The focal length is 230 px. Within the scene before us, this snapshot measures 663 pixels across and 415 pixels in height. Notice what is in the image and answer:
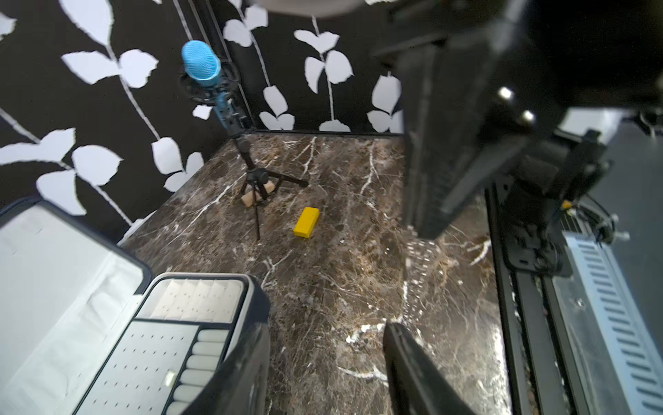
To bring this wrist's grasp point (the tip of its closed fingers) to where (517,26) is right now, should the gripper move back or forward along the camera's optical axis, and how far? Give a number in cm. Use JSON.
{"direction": "back", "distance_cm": 2.4}

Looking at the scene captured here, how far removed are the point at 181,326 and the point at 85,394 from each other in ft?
0.341

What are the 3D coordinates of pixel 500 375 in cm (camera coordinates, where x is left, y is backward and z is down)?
(-19.3, -25.7, 18.0)

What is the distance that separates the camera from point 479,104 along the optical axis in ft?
0.269

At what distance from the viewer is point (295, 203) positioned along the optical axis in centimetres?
50.4

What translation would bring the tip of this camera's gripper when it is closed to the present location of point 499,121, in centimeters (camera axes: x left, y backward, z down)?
(-7.7, -0.8, -8.3)

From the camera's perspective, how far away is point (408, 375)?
2.82 inches

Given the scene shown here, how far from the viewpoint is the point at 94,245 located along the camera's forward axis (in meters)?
0.304

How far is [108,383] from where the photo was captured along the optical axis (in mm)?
252

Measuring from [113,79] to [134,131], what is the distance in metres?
0.103

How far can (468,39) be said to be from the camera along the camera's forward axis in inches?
3.09

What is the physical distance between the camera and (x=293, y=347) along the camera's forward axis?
12.27 inches

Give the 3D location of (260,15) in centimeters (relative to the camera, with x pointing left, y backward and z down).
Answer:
(17.3, -62.0, -46.3)

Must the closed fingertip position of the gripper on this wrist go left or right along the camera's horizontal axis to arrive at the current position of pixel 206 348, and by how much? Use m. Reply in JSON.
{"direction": "left", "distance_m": 0.134}

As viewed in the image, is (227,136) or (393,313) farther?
(227,136)

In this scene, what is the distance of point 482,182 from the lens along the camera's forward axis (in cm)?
10.9

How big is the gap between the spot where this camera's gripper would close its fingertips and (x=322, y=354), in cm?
24.6

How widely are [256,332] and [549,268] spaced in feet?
1.304

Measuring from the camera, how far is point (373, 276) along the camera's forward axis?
1.181 ft

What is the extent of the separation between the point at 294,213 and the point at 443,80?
1.371ft

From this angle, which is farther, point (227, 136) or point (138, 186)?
point (227, 136)

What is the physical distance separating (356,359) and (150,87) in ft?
2.290

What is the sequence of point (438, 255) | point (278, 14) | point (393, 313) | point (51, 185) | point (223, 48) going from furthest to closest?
point (223, 48) > point (278, 14) > point (51, 185) > point (438, 255) > point (393, 313)

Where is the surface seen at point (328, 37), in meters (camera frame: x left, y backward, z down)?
(-0.008, -0.597, -0.393)

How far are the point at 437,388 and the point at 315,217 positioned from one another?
394mm

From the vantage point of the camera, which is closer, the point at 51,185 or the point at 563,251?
the point at 563,251

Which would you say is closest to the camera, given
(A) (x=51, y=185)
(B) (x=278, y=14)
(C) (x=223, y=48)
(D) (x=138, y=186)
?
(A) (x=51, y=185)
